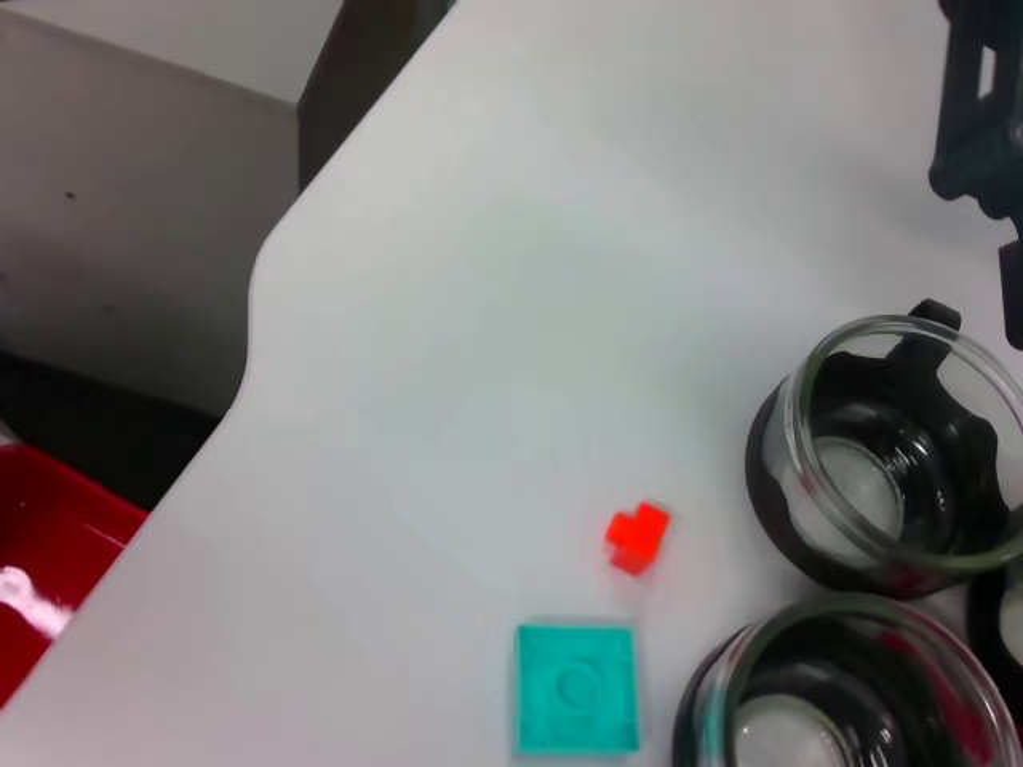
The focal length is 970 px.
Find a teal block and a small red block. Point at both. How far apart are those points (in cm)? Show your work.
Teal block: at (577, 689), depth: about 25.8 cm
Small red block: at (636, 536), depth: about 27.3 cm
Gap across the image: about 4.2 cm
Depth gap = 27.3 - 25.8 = 1.5 cm
Total distance = sqrt(gap across the image^2 + depth gap^2) = sqrt(4.2^2 + 1.5^2) = 4.5 cm
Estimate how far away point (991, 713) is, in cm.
23.3
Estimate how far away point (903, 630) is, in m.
0.243
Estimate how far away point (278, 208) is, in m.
0.685
